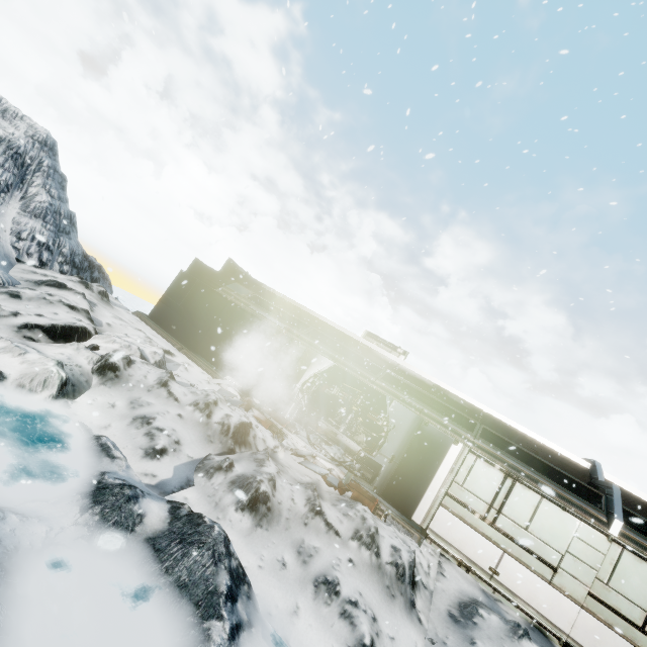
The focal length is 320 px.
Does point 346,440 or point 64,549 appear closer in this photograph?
point 64,549

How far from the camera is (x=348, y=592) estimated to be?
550cm

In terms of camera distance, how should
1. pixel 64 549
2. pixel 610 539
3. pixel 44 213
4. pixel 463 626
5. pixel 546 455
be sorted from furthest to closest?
pixel 44 213
pixel 546 455
pixel 610 539
pixel 463 626
pixel 64 549

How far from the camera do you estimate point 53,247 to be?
42.8ft

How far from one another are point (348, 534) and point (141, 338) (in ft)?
30.0

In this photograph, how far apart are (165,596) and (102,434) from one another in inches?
139

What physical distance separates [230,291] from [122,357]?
7.33 meters

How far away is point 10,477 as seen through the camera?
4582 millimetres

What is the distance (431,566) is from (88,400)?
9.04 m

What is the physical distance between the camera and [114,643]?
11.6 feet

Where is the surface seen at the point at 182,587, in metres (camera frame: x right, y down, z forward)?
(-1.85, 3.46, 4.23)

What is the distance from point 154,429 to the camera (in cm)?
688

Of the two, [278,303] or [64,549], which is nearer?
[64,549]

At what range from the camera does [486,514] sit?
29.4 ft

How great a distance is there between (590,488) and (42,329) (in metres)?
15.5

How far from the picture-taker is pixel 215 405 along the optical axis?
8477mm

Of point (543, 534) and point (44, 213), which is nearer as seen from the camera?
point (543, 534)

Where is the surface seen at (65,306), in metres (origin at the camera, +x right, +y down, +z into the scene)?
(-7.57, -0.49, 9.48)

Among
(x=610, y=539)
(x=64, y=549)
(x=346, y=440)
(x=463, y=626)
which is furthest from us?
(x=346, y=440)

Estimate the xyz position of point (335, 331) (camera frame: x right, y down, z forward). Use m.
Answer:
(0.54, 0.35, 15.13)

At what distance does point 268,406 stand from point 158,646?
7.82m

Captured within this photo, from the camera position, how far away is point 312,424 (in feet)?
55.8

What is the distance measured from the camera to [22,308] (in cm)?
845
